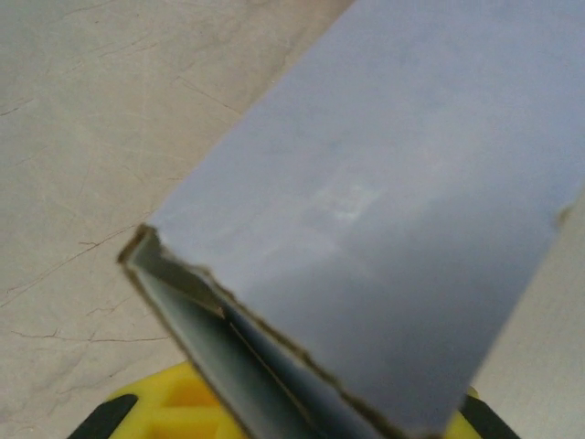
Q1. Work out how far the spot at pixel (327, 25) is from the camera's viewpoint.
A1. 0.201 metres

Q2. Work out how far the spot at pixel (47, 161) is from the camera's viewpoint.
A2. 0.164 metres

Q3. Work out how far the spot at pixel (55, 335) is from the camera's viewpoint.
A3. 0.144 metres

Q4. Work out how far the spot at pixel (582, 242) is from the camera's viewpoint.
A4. 0.177 metres

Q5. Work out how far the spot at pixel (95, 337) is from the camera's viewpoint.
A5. 0.145 metres

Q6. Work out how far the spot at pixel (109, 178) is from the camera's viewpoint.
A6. 0.164 metres

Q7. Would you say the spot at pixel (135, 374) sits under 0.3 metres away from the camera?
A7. yes

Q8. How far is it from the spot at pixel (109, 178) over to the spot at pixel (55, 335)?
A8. 0.070 metres

